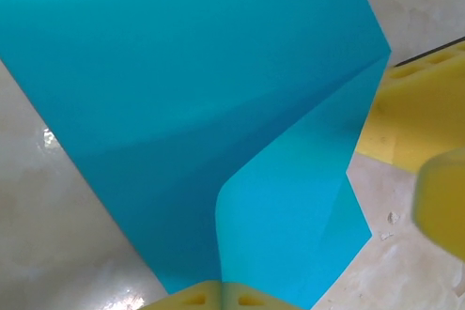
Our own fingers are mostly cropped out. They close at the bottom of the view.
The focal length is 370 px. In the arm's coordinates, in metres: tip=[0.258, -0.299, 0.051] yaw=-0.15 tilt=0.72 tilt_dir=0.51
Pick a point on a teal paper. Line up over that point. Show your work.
Teal paper: at (165, 54)
Spot straight below the gripper: (159, 264)
Gap right in the image ≈ 0.003 m
Gap up in the image ≈ 0.070 m
Image right, in the arm's axes = (cos(yaw), sin(yaw)) = (cos(-0.15), sin(-0.15)) = (0.989, -0.149)
Image up, in the arm's axes = (-sin(yaw), cos(yaw)) = (0.149, 0.989)
Move = gap right × image right + gap up × image up = 0.003 × (0.989, -0.149) + 0.070 × (0.149, 0.989) = (0.013, 0.069) m
Goal = tip + move = (0.258, -0.299) + (0.013, 0.069) = (0.271, -0.230) m
Length of the move = √(0.013² + 0.069²) = 0.070 m
Lined up before moving (within 0.02 m)? 0.070 ≥ 0.02, so no
